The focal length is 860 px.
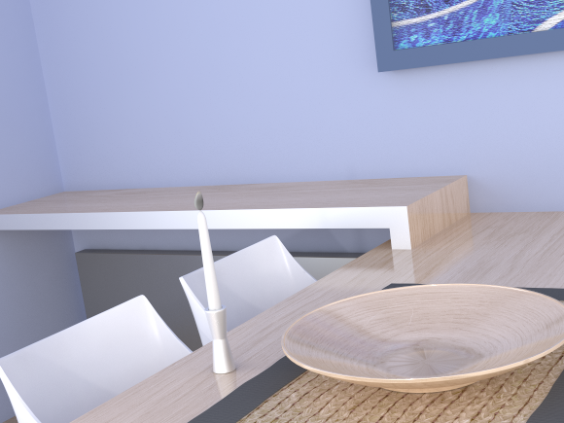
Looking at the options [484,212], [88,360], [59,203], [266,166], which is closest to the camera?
[88,360]

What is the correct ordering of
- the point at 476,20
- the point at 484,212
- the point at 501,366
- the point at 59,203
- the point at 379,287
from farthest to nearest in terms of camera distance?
the point at 59,203 → the point at 484,212 → the point at 476,20 → the point at 379,287 → the point at 501,366

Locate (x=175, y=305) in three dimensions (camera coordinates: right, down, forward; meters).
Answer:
(-0.43, 0.38, 3.42)

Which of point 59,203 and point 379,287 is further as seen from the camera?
point 59,203

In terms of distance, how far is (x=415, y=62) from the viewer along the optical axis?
8.78 feet

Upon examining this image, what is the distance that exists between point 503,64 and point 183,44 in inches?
47.7

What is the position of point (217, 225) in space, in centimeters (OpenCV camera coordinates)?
(-21, 4, 273)

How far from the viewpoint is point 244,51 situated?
10.1 ft

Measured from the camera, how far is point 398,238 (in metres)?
2.40

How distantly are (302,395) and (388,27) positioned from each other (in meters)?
1.55

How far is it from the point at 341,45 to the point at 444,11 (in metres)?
0.40

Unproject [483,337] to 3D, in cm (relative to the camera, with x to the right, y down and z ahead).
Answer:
(36, 23, 155)

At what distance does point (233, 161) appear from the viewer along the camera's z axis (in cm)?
322

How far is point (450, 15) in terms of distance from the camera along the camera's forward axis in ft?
8.50

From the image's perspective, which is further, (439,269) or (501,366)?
(439,269)

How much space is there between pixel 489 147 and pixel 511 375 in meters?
1.36

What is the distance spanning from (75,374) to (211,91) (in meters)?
1.58

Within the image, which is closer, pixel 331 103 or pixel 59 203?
pixel 331 103

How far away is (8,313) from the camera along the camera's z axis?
3.47 meters

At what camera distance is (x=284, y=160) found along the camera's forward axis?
10.2ft

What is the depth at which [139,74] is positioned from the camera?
3.36m

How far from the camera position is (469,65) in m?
2.67

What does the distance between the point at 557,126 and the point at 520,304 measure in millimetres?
1128
